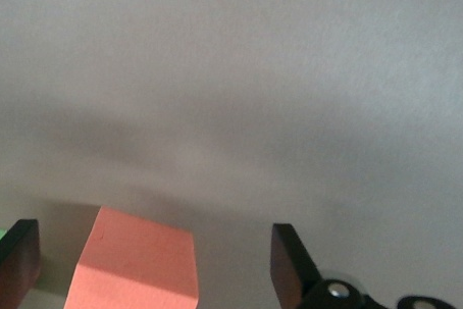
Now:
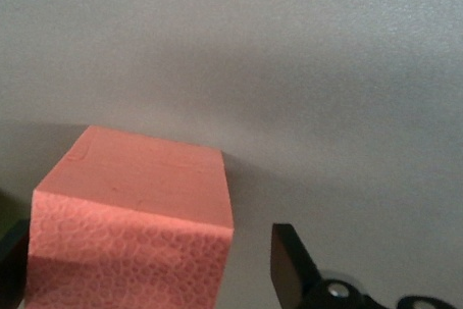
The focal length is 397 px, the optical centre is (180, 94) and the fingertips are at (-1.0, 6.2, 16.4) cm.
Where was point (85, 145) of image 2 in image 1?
[101, 226]
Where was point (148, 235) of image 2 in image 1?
[147, 302]
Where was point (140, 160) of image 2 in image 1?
[139, 241]
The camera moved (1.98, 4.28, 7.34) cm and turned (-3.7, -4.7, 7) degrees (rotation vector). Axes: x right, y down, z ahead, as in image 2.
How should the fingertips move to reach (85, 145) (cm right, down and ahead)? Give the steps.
Same point in image 1: (101, 226)
Lens distortion: small
Corrected for the turn = (101, 226) rotated by (3.7, 4.7, -7) degrees = (150, 203)
Disparity in x = 150 - 85 = 65 px
Pixels from centre = 150 - 180 = -30 px
Depth = (focal length * move right - pixels from centre * move ahead) / disparity = (397 * 1.98 - (-30) * 7.34) / 65 = (786.06 - (-220.2)) / 65 = 1006.26 / 65 = 15.5 cm
Right of the camera = (x - centre x) * depth / focal length = (85 - 180) * 15.5 / 397 = -3.7 cm
Down from the camera = (y - centre y) * depth / focal length = (145 - 94) * 15.5 / 397 = 2.0 cm
Offset = (right, down, depth) - fingertips = (-3.7, 2.0, 15.5) - (-1.0, 6.2, 16.4) = (-2.7, -4.2, -0.9) cm
If I closed now, would that point be between the fingertips? no
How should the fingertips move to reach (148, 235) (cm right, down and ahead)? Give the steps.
Same point in image 1: (147, 302)
Lens distortion: small
Corrected for the turn = (147, 302) rotated by (3.7, 4.7, -7) degrees = (203, 271)
Disparity in x = 203 - 148 = 55 px
Pixels from centre = 203 - 180 = 23 px
Depth = (focal length * move right - pixels from centre * move ahead) / disparity = (397 * 1.98 - 23 * 7.34) / 55 = (786.06 - 168.82) / 55 = 617.24 / 55 = 11.2 cm
Right of the camera = (x - centre x) * depth / focal length = (148 - 180) * 11.2 / 397 = -0.9 cm
Down from the camera = (y - centre y) * depth / focal length = (235 - 94) * 11.2 / 397 = 4.0 cm
Offset = (right, down, depth) - fingertips = (-0.9, 4.0, 11.2) - (-1.0, 6.2, 16.4) = (0.1, -2.2, -5.2) cm
If I closed now, would that point be between the fingertips? no
